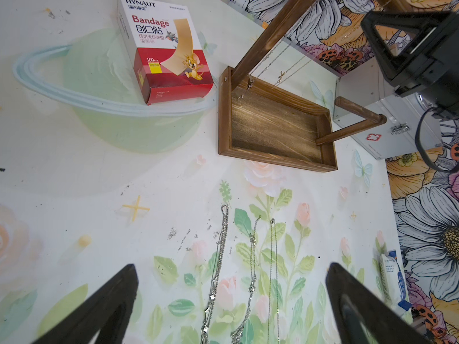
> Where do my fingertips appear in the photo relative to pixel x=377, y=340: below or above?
above
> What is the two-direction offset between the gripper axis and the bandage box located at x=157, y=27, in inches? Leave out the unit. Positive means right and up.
-4.5, 5.1
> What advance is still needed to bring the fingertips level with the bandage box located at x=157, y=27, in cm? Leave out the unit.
27.8
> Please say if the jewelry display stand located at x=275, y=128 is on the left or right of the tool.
right
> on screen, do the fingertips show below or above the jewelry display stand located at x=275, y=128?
below
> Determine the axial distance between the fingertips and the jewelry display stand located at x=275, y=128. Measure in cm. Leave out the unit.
36.0
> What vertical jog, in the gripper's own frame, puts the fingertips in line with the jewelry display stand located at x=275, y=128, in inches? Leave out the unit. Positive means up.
-1.4
